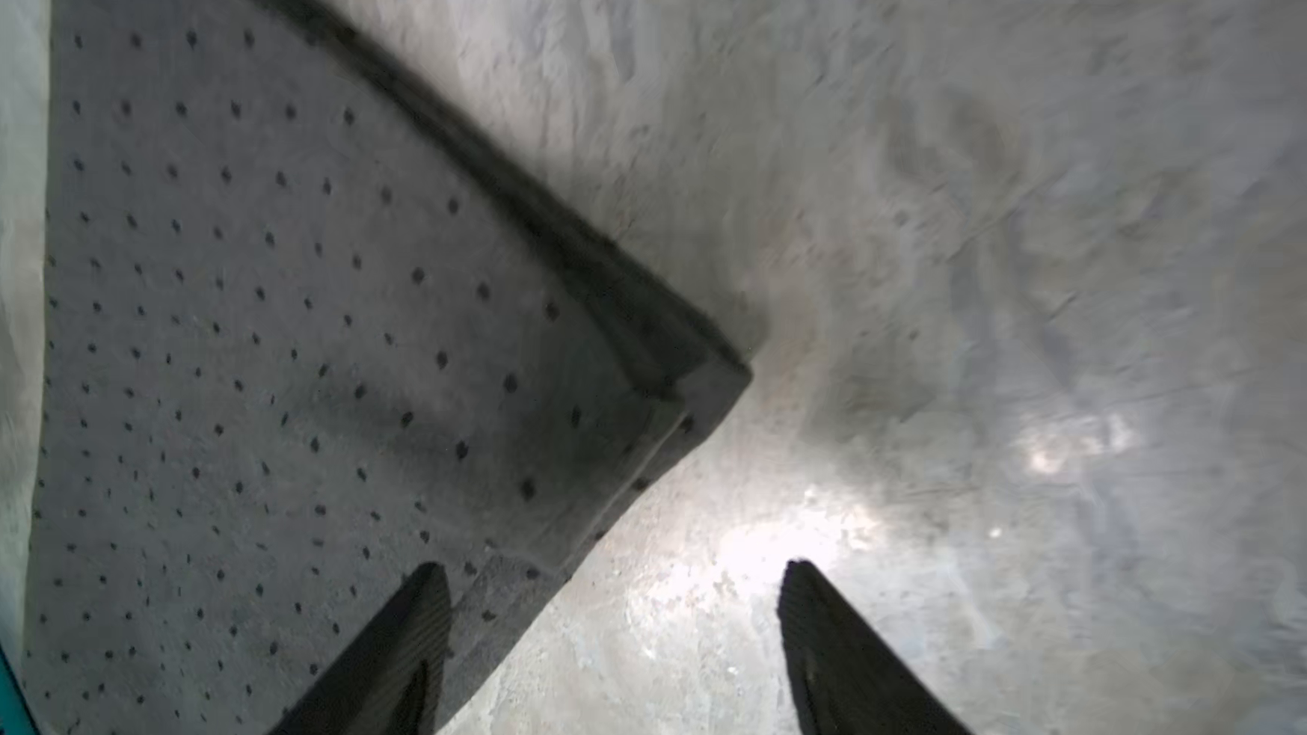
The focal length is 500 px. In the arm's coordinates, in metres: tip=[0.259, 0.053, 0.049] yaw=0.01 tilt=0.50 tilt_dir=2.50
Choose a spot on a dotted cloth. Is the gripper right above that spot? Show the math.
Dotted cloth: pixel (347, 394)
Spot straight below the gripper: (667, 480)
Gap right in the image ~ -0.104 m
Gap up in the image ~ 0.011 m
Image right, in the arm's axes = (cos(yaw), sin(yaw)) = (cos(0.01), sin(0.01)) = (1.000, 0.010)
Image up, in the arm's axes = (-sin(yaw), cos(yaw)) = (-0.010, 1.000)
Move = gap right * image right + gap up * image up = -0.104 * (1.000, 0.010) + 0.011 * (-0.010, 1.000) = (-0.104, 0.010) m
Target = tip + move = (0.259, 0.053) + (-0.104, 0.010) = (0.155, 0.063) m
Length of the move = sqrt((-0.104)**2 + 0.010**2) = 0.104 m
Lined up (within 0.02 m)? 0.104 >= 0.02, so no
